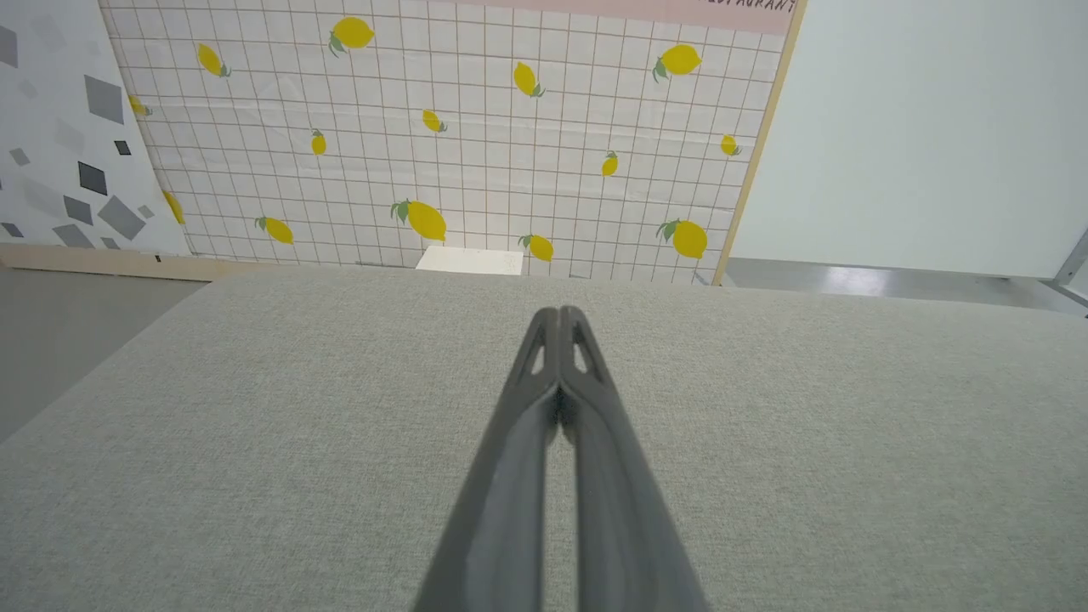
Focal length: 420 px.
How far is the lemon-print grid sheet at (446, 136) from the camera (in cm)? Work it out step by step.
True span ≈ 123.3 cm
Endpoints: (140, 121), (751, 152)
Apparent span = √((751 − 140)² + (152 − 121)²) = 612 px
Distance from the camera = focal length × true span / apparent span = 420 × 123.3 / 612 = 84.6 cm
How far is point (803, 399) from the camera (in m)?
0.29
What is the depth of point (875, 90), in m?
0.92
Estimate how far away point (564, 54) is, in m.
0.75
